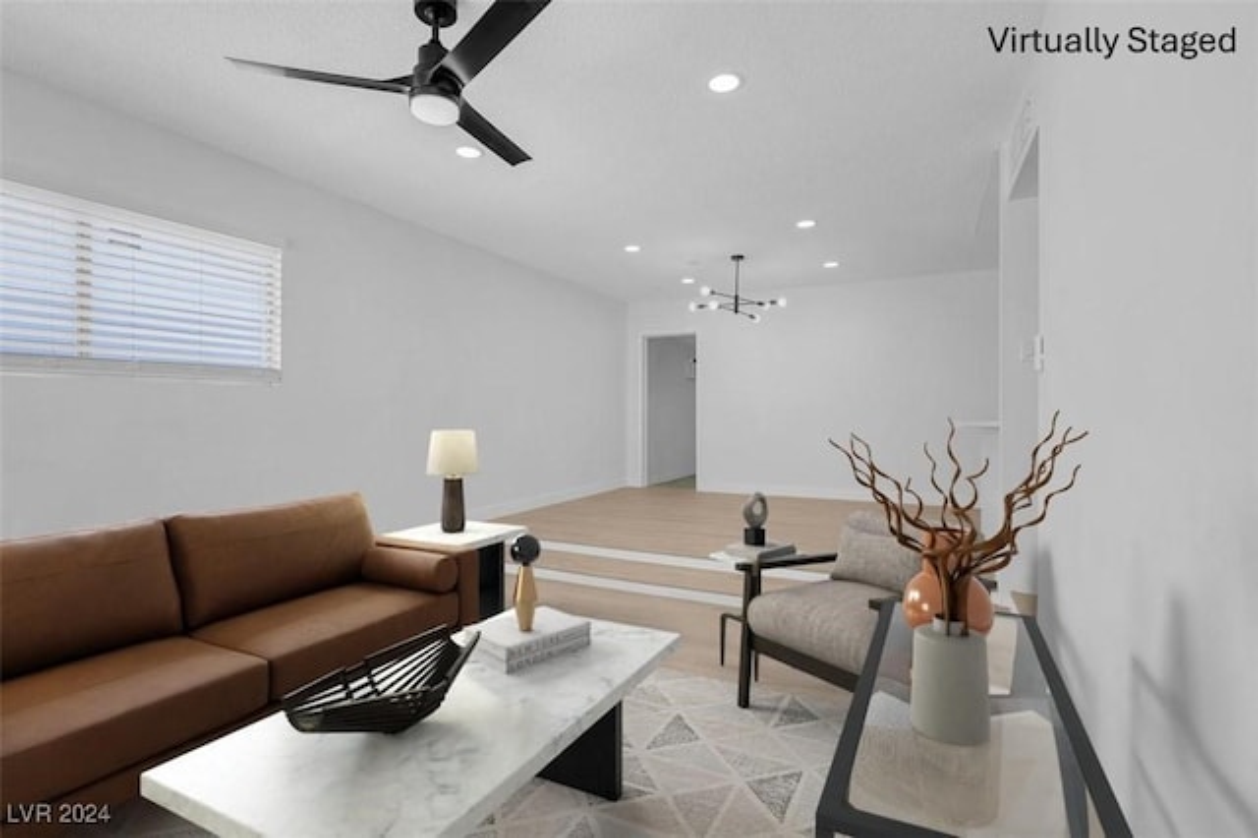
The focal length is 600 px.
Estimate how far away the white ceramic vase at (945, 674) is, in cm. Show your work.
Opposite edges: (949, 622), (949, 745)
True size ~ 21.4 cm
Size in the image = 745 - 622 = 123 px
Distance from the camera = focal length * true size / size in the image = 600 * 21.4 / 123 = 104.4 cm
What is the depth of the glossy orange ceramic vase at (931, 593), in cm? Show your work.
Opposite edges: (902, 602), (993, 603)
True size ~ 16.8 cm
Size in the image = sqrt((993 - 902)**2 + (603 - 602)**2) = 91 px
Distance from the camera = focal length * true size / size in the image = 600 * 16.8 / 91 = 110.8 cm
